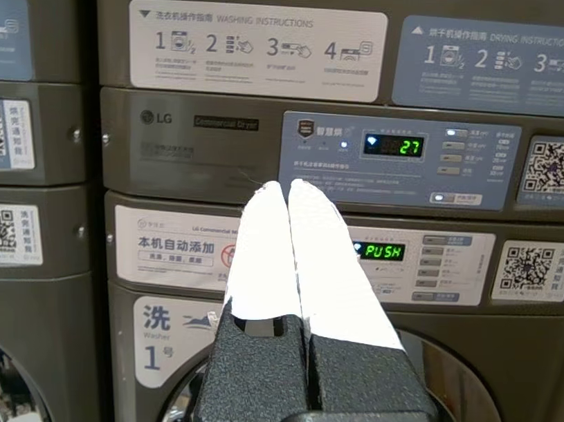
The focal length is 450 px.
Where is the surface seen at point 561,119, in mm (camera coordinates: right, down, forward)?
(322, -106, 543)

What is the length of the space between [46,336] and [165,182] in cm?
30.3

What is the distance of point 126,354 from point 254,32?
466 millimetres

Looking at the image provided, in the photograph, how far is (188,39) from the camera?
493 millimetres

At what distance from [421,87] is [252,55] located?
0.623ft

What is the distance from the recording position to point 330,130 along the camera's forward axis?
52.3 cm

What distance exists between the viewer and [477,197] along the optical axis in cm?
56.1

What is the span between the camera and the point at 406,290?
596 millimetres

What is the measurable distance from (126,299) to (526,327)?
0.551 meters

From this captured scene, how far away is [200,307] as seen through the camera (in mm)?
594

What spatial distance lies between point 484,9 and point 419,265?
0.989ft

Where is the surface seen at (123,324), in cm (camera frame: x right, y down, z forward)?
(-22.2, 15.8, 61.3)

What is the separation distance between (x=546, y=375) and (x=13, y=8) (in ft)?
2.814

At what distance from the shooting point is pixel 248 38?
491 millimetres

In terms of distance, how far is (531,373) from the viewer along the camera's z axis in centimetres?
67.5

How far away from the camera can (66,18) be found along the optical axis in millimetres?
518

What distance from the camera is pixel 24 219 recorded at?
0.567m

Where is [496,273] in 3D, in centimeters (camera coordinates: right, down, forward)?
(27.8, 8.2, 60.5)
